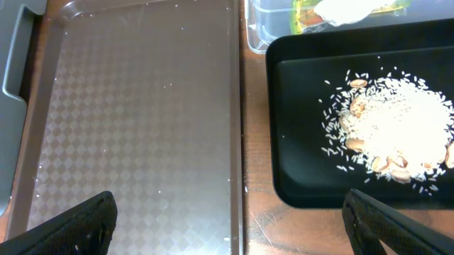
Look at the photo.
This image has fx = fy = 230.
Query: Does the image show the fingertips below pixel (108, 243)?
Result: No
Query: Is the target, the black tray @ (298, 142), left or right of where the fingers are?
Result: Right
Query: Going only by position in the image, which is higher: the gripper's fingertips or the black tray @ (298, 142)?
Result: The black tray @ (298, 142)
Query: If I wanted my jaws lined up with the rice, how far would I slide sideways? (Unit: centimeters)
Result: Right 18.9 centimetres
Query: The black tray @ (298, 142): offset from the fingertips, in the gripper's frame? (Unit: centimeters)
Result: Right 8.5 centimetres, down 5.8 centimetres, forward 16.6 centimetres
